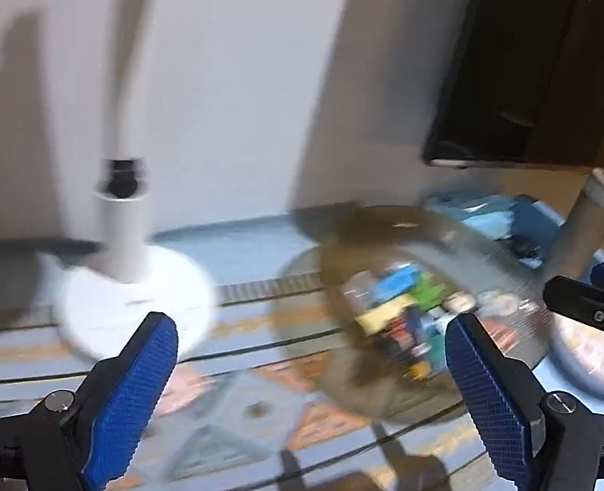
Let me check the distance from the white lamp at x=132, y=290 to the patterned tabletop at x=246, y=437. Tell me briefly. 17.9 centimetres
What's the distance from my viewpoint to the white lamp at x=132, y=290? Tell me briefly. Approximately 38.0 centimetres.
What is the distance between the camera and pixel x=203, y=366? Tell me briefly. Roughly 35.4 centimetres.
